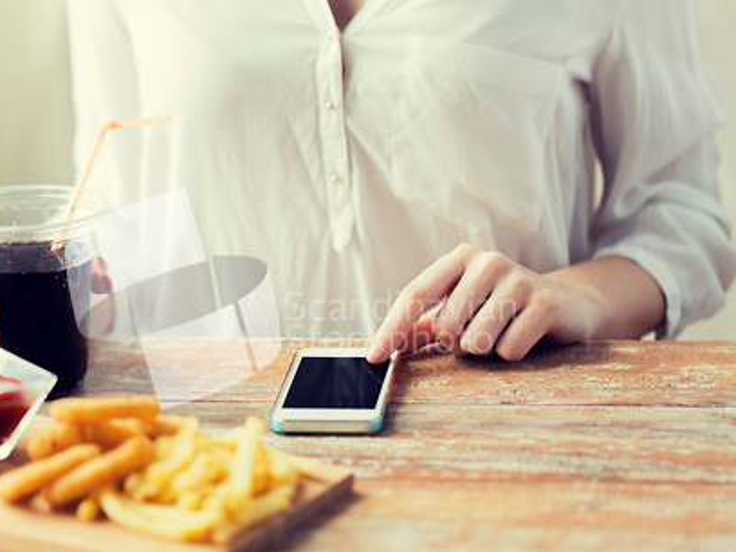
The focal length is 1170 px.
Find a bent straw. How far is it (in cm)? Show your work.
Pixel: (91, 166)
Edge pixels: (51, 249), (130, 119)
Size in pixels = √((130 - 51)² + (249 - 119)²) = 152 px
Real size ≈ 9.0 cm
Depth = focal length × real size / size in pixels = 1170 × 9.0 / 152 = 69.3 cm
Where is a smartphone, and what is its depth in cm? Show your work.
Pixel: (334, 392)
Edge pixels: (273, 406), (394, 377)
Size in pixels = √((394 - 273)² + (406 - 377)²) = 124 px
Real size ≈ 7.2 cm
Depth = focal length × real size / size in pixels = 1170 × 7.2 / 124 = 67.9 cm
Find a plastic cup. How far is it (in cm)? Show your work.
Pixel: (33, 269)
Edge pixels: (4, 188), (73, 388)
Size in pixels = √((73 - 4)² + (388 - 188)²) = 212 px
Real size ≈ 12.2 cm
Depth = focal length × real size / size in pixels = 1170 × 12.2 / 212 = 67.3 cm
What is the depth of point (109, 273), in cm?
70.9
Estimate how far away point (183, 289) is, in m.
0.728
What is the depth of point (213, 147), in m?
0.928
